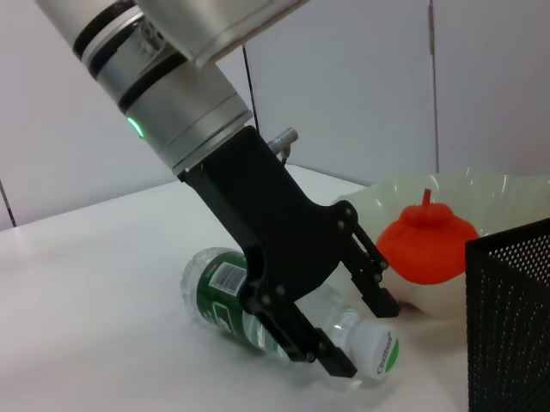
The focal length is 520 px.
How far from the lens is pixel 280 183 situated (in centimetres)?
25.4

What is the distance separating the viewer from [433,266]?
1.253 feet

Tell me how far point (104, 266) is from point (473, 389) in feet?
1.364

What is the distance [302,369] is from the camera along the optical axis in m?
0.355

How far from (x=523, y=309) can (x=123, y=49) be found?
0.692 ft

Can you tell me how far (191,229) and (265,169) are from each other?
401 millimetres

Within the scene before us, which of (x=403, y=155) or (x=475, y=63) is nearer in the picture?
(x=475, y=63)

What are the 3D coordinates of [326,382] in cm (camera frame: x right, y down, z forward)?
(2.9, 11.4, 33.9)

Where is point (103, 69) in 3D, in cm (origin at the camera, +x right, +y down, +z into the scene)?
(-8.4, -6.5, 24.8)

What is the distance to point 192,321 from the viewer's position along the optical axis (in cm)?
43.5

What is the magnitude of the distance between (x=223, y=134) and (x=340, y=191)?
45.2cm

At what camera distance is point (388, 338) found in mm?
308

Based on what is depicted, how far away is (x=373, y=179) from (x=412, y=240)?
0.291 metres

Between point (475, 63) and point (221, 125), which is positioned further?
point (475, 63)

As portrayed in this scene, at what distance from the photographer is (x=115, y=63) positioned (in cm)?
24.4

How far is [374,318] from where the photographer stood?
1.306ft

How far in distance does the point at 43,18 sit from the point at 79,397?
562 mm

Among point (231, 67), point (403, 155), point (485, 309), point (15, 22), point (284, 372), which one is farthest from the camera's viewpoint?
point (231, 67)

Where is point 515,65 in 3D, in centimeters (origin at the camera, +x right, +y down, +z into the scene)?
(20.4, -12.4, 45.8)

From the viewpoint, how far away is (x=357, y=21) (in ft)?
2.006

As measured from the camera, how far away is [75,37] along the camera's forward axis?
9.73 inches

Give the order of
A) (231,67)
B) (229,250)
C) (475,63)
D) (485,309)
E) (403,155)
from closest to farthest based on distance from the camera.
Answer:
(485,309) < (229,250) < (475,63) < (403,155) < (231,67)

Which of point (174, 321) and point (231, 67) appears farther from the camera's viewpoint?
point (231, 67)
